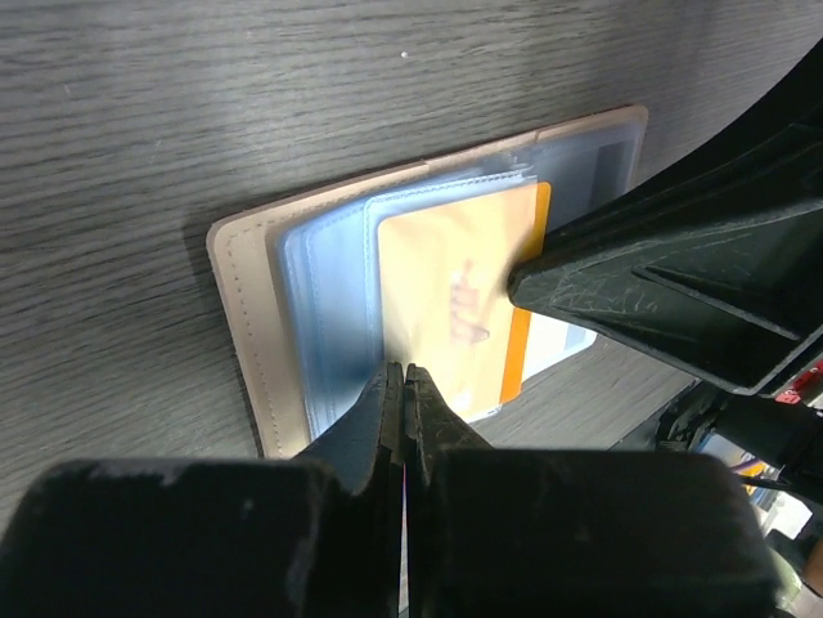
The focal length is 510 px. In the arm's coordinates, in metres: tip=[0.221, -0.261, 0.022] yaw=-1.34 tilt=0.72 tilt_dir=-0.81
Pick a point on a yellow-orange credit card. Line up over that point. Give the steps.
Yellow-orange credit card: at (450, 290)
Going straight down, the gripper lands at: (381, 357)
Error right in the image ≈ 0.019 m
Error up in the image ≈ 0.022 m
Image right, in the arm's axes = (cos(yaw), sin(yaw)) = (cos(-1.34), sin(-1.34)) = (0.229, -0.973)
Image up, in the arm's axes = (-sin(yaw), cos(yaw)) = (0.973, 0.229)
Move = error right · image right + error up · image up = 0.019 · (0.229, -0.973) + 0.022 · (0.973, 0.229) = (0.026, -0.013) m
Target = tip + move = (0.221, -0.261) + (0.026, -0.013) = (0.247, -0.274) m
Length of the move = √(0.026² + (-0.013)²) = 0.029 m
Lined up already (within 0.02 m)? 0.029 ≥ 0.02, so no
